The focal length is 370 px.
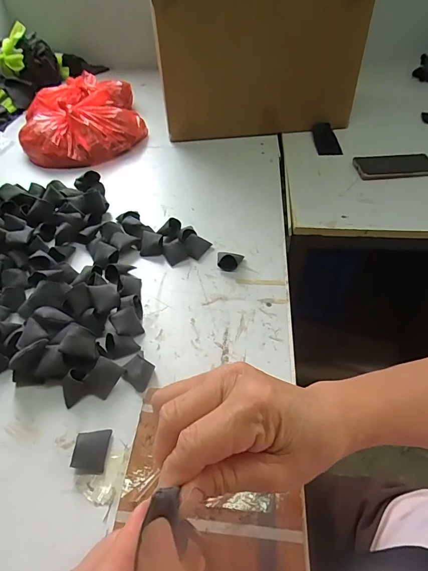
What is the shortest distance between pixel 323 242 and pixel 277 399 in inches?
22.36

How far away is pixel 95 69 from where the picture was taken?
1256mm

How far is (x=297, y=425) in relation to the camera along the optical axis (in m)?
0.187

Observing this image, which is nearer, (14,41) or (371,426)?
(371,426)

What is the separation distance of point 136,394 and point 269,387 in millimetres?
308

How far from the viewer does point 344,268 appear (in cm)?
103.4

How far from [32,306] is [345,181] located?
63.6 cm

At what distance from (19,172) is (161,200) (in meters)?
0.387

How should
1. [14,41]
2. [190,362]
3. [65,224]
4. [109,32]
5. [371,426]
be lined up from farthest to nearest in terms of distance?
[109,32]
[14,41]
[65,224]
[190,362]
[371,426]

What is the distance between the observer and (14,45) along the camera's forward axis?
1055mm

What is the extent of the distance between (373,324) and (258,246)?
716 mm

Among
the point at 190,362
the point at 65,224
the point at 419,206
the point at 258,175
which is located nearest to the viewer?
the point at 190,362

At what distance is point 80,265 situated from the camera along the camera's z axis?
24.13 inches

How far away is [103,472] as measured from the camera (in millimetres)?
394

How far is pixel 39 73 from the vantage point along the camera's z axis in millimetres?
1065

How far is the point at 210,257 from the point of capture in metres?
0.623

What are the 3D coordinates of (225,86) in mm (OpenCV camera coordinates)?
(41, -695, 1284)

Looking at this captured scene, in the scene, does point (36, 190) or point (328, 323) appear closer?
point (36, 190)

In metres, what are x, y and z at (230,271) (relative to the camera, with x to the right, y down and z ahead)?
(0.026, -0.023, 0.595)

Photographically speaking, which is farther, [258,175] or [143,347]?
[258,175]

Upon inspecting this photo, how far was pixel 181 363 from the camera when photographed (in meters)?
0.486

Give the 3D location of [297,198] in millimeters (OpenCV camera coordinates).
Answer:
(164, -170, 717)

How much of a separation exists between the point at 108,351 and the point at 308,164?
23.09 inches
